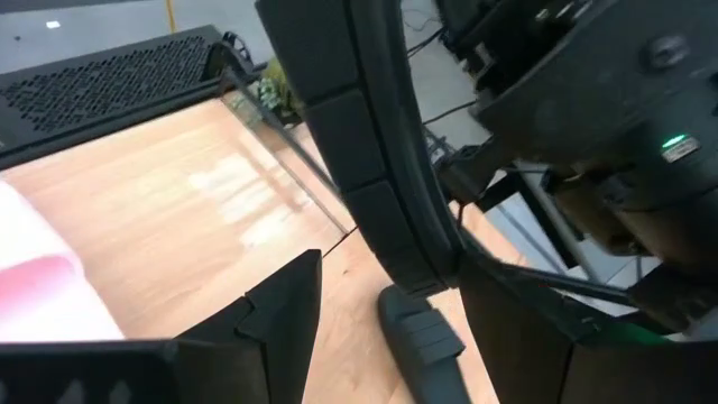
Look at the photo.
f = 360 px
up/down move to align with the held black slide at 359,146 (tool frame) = Up: 1.5 inches.
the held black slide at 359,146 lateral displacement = Left: 0.4 inches.
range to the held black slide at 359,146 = 3.7 inches.
